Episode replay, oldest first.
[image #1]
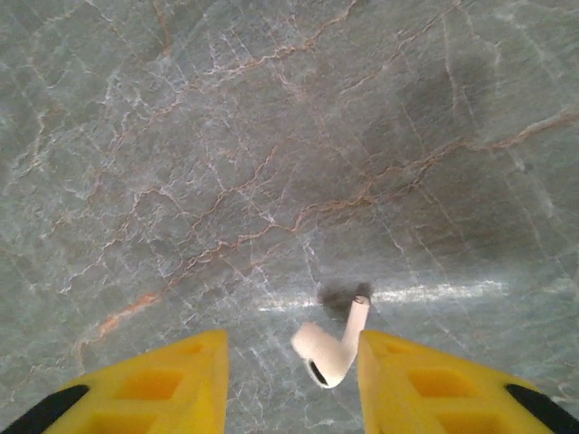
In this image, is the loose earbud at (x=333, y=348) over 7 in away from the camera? no
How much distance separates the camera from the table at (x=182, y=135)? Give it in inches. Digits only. 5.4
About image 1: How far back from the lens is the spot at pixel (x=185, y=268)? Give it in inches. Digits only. 6.1
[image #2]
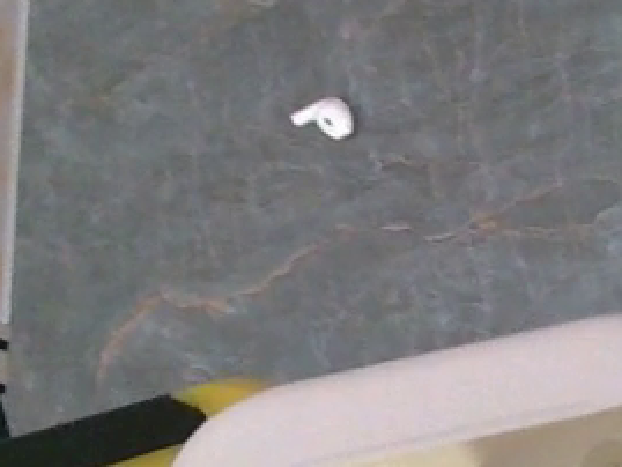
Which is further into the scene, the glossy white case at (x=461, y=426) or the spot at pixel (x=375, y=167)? spot at pixel (x=375, y=167)
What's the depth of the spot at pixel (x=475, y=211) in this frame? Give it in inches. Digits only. 13.5
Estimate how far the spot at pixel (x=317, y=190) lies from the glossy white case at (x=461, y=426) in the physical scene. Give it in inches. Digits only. 12.8
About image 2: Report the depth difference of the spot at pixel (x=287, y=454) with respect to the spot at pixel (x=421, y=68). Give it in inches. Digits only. -11.1
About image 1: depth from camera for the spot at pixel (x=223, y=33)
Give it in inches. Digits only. 4.7
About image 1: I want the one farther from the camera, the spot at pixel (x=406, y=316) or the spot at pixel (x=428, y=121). spot at pixel (x=406, y=316)
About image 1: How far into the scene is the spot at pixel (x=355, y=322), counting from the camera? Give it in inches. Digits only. 5.0
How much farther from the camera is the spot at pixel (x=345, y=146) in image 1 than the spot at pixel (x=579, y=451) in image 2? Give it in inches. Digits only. 1.5
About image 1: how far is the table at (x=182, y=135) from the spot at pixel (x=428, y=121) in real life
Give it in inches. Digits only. 3.5
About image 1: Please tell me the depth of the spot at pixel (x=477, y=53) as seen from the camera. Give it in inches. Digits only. 3.9
